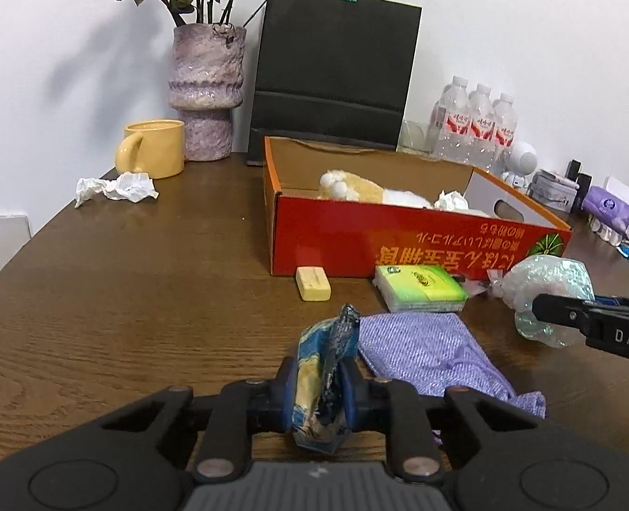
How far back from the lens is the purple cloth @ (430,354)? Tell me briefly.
Close to 20.0 centimetres.
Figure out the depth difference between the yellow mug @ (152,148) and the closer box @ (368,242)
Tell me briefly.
About 16.6 centimetres further away.
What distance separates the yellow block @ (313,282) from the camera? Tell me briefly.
Depth: 26.5 centimetres.
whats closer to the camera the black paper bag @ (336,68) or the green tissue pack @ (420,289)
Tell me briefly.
The green tissue pack, I think.
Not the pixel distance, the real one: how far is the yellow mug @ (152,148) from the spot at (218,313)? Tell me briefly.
About 32.7 centimetres apart.
